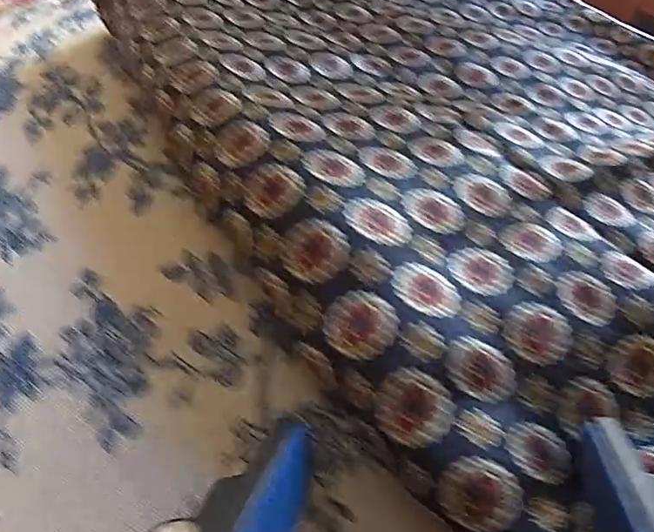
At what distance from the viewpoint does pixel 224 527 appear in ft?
0.262

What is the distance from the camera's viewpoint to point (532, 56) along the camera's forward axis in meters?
0.236

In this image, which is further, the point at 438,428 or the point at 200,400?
the point at 200,400

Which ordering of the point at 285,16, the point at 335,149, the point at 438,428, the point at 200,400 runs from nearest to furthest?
the point at 438,428 → the point at 200,400 → the point at 335,149 → the point at 285,16

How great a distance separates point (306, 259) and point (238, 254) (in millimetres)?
41

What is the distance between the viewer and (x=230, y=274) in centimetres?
17.3

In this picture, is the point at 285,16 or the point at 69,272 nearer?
the point at 69,272

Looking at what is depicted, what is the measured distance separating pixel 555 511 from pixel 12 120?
276mm

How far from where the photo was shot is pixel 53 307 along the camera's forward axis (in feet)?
0.529

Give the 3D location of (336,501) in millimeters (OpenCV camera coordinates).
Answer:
(1, 59, 127)

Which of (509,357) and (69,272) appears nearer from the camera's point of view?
(509,357)

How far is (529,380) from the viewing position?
12.3cm

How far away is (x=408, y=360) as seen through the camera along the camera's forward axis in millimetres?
125

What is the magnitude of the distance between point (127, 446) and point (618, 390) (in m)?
0.133

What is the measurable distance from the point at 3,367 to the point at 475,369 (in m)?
0.141

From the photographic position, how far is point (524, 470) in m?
0.109

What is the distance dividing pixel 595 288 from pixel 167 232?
0.459ft

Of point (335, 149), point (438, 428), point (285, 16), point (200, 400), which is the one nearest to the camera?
point (438, 428)

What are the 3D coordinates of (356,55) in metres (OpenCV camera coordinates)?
(0.009, -0.089, 0.216)

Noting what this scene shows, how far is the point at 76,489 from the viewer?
125mm

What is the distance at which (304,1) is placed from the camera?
0.799ft

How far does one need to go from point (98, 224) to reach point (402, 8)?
177 millimetres

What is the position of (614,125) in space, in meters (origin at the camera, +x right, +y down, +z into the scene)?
(0.120, -0.062, 0.202)
